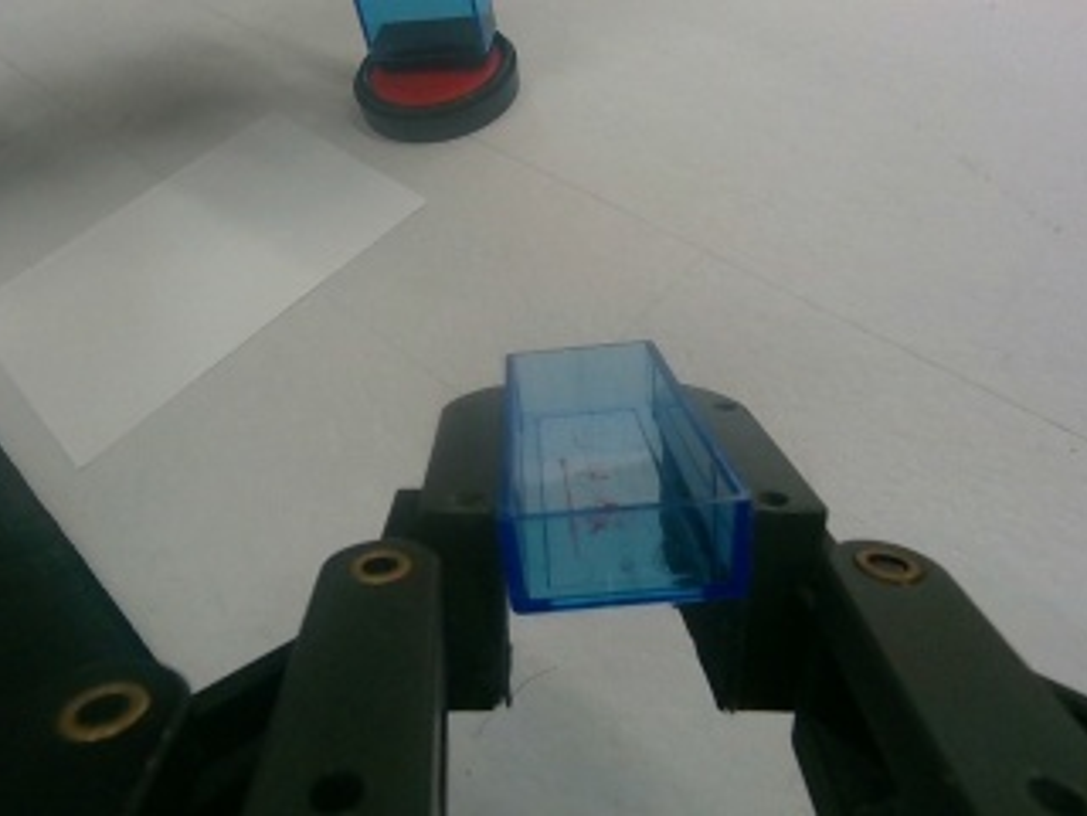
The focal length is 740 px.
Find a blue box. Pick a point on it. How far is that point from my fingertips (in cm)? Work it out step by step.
Where the fingertips would meet: pixel (580, 450), depth ≈ 11.2 cm
Blue box: pixel (626, 508), depth ≈ 7.6 cm
Ahead = object depth - fingertip depth = 7.6 - 11.2 = -3.6 cm
Right of the fingertips ≈ 0.2 cm
Down from the fingertips ≈ 0.4 cm
Total distance = √(ahead² + right² + down²) = √((-3.6)² + 0.2² + 0.4²) = 3.6 cm
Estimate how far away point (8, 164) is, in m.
0.33
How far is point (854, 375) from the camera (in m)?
0.21
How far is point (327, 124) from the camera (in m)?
0.31
